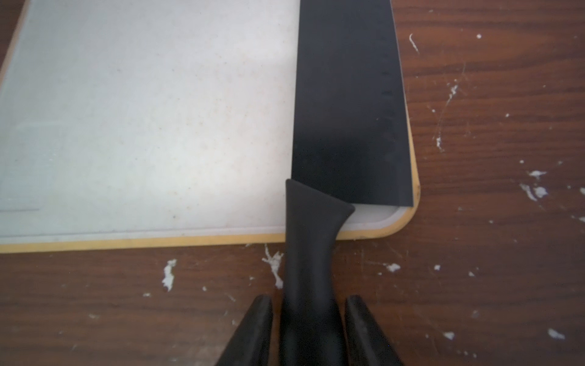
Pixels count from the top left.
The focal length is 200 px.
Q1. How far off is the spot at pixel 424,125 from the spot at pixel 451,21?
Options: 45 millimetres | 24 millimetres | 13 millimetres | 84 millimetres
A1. 84 millimetres

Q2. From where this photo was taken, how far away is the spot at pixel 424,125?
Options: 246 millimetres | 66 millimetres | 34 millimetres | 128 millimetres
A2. 128 millimetres

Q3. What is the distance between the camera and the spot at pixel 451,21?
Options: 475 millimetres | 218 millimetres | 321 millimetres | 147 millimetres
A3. 147 millimetres

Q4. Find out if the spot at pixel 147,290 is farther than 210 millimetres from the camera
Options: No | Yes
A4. No

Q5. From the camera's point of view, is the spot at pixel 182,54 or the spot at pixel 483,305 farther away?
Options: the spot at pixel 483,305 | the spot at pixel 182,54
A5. the spot at pixel 182,54

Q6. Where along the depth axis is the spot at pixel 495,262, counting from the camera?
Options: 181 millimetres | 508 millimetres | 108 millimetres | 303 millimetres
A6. 108 millimetres

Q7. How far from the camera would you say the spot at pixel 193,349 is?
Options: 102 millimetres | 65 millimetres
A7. 102 millimetres

